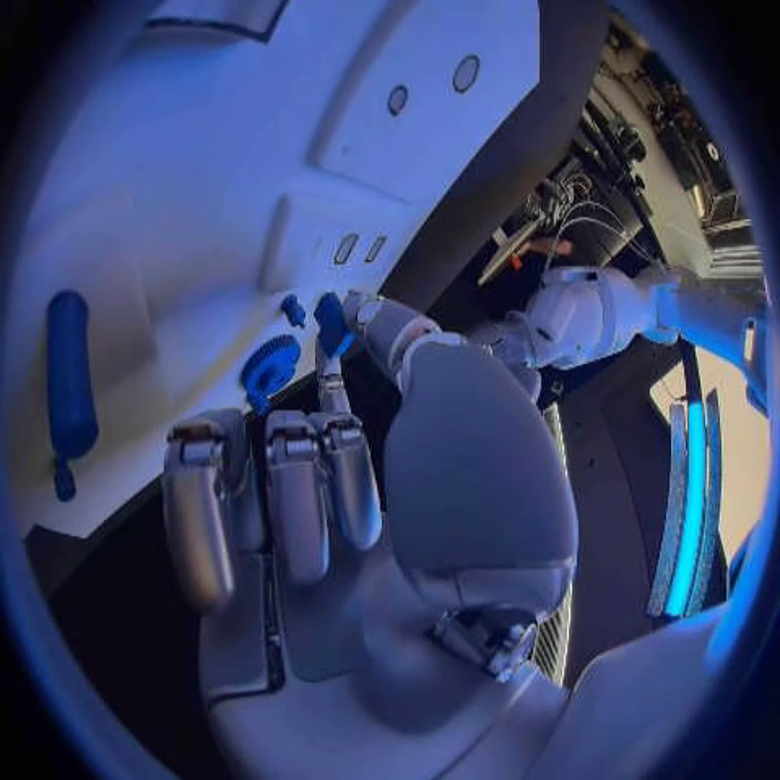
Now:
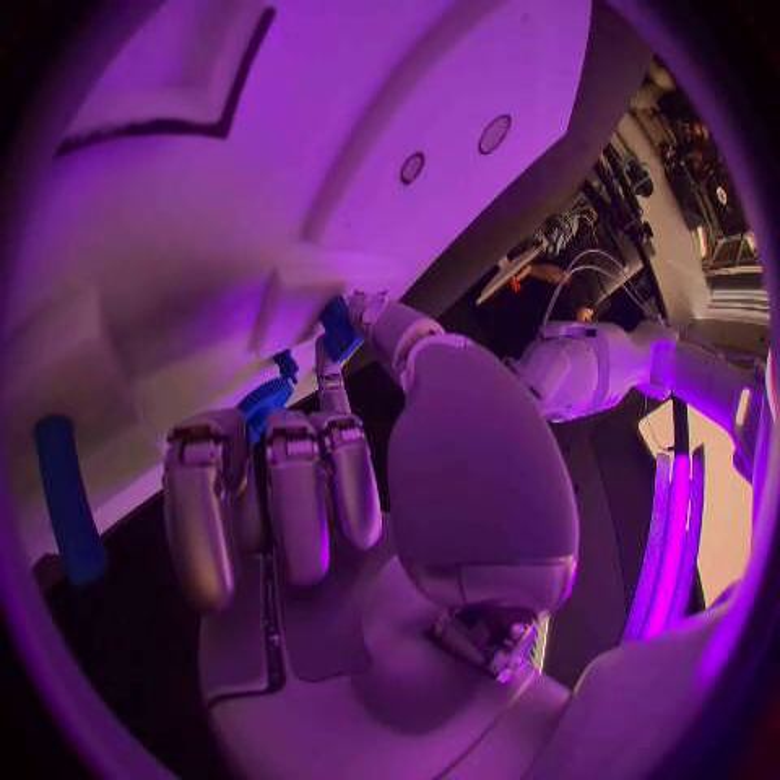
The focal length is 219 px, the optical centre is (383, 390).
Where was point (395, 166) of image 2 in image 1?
[383, 96]
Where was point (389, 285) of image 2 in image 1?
[389, 229]
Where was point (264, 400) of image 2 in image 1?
[272, 355]
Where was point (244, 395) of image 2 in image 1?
[252, 353]
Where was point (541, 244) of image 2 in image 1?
[538, 217]
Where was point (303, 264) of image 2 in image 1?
[307, 190]
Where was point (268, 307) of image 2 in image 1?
[277, 234]
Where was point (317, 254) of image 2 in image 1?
[320, 182]
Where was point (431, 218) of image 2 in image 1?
[422, 158]
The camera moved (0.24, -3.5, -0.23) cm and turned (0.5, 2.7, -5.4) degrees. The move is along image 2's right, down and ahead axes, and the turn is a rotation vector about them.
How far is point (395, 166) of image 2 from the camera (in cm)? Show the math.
Same point in image 1: (383, 96)
Lens distortion: too large to triangulate
Estimated depth ≈ 6.6 cm
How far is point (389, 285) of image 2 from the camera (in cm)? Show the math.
Same point in image 1: (389, 229)
Lens distortion: too large to triangulate
Estimated depth ≈ 16.7 cm
